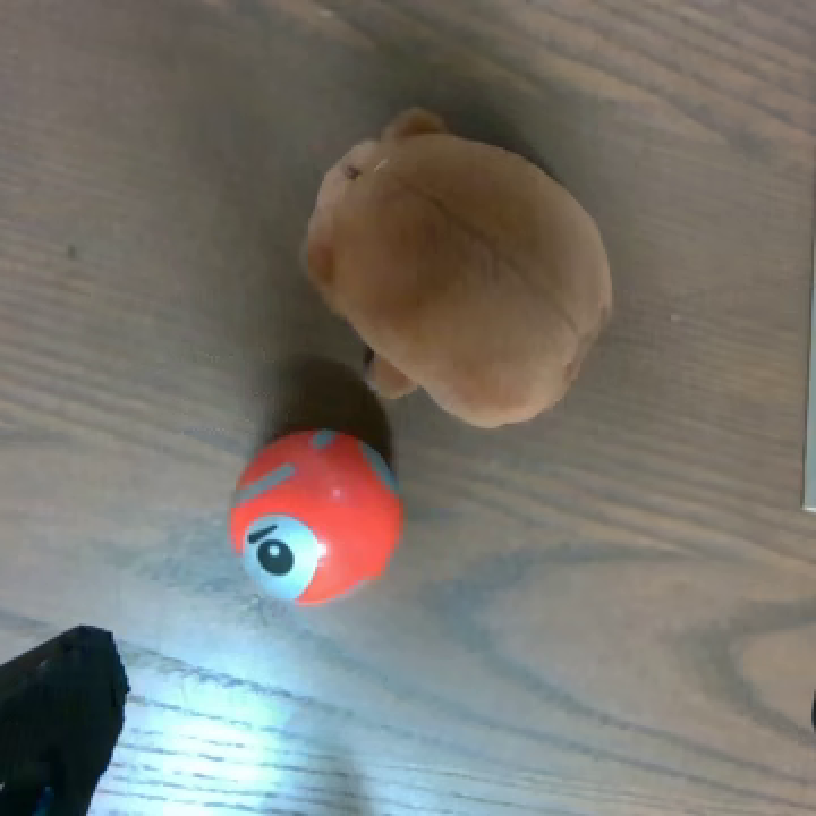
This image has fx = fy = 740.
Out of the eye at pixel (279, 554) and the orange ball, which is bigger in real life? the orange ball
From the camera's view, compared with the orange ball, is the brown plush toy right or left? right
The brown plush toy doesn't move. Which way, right or left, does the eye need to travel in the image to reach it? right
Is the brown plush toy thinner than 40mm across? nope
